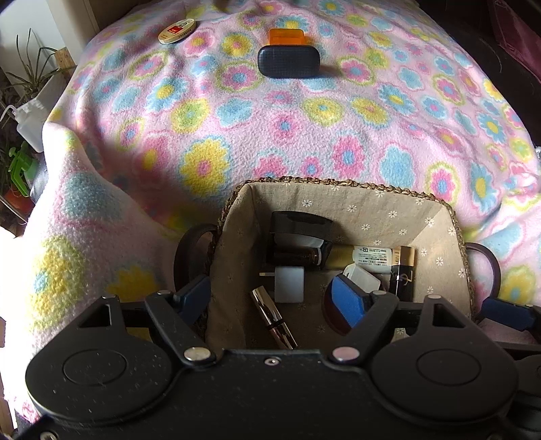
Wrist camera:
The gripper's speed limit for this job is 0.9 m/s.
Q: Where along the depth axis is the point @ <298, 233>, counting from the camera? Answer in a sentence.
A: It's about 250 mm away.
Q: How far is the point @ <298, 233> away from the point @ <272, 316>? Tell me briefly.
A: ~86 mm
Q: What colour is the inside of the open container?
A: The inside of the container is beige.
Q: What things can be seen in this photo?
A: There is an open beige-lined container with small items inside, a flowered blanket, a dark rounded object next to an orange one, a small round disc, a black gripper and some plants.
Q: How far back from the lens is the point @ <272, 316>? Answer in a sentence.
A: The depth is 232 mm.
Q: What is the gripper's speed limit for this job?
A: 0.9 m/s
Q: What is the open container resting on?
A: It is resting on a soft, fluffy blanket with a pastel flower pattern.
